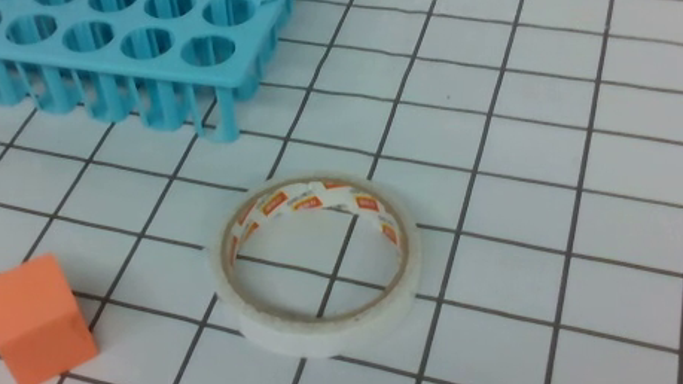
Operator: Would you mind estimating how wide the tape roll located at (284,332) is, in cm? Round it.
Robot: 9 cm
